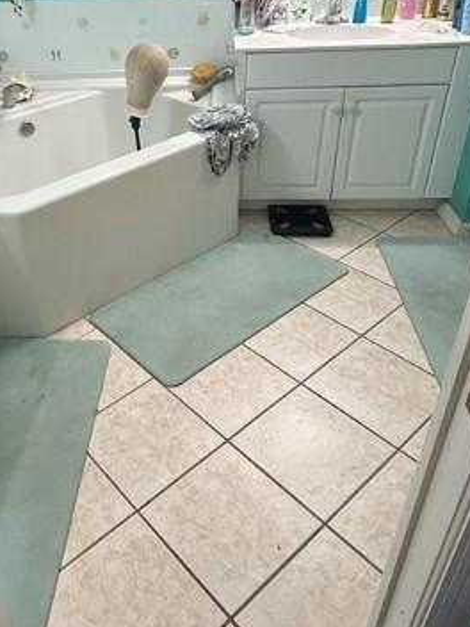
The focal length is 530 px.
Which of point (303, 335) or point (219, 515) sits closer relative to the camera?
point (219, 515)

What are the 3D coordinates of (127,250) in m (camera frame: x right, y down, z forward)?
(-0.47, -0.28, 2.20)

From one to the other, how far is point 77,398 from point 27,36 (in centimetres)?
200

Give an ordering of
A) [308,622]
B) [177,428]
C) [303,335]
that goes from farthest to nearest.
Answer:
[303,335], [177,428], [308,622]

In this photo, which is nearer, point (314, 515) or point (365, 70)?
point (314, 515)

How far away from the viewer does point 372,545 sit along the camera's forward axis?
1584 millimetres

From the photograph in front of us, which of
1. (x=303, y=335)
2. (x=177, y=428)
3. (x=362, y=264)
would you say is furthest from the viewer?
(x=362, y=264)

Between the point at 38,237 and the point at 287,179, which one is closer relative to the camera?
the point at 38,237

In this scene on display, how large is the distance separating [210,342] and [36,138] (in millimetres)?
1379

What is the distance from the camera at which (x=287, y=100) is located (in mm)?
2488

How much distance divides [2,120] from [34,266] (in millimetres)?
898

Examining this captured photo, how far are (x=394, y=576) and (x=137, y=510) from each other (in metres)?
0.83

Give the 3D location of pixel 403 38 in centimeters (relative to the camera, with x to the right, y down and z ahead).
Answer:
(73, -125, 243)

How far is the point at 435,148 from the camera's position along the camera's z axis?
8.78ft

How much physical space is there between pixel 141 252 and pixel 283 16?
4.79ft

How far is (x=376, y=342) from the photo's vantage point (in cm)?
218

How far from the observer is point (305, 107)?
2523mm

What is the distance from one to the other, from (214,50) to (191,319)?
154 cm

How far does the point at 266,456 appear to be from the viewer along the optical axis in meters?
1.76

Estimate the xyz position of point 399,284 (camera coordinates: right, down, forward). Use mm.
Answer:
(675, -153, 2463)

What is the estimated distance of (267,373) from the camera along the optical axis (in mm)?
2024

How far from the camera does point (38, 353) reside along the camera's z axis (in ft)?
6.62

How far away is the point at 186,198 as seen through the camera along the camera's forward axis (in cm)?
231
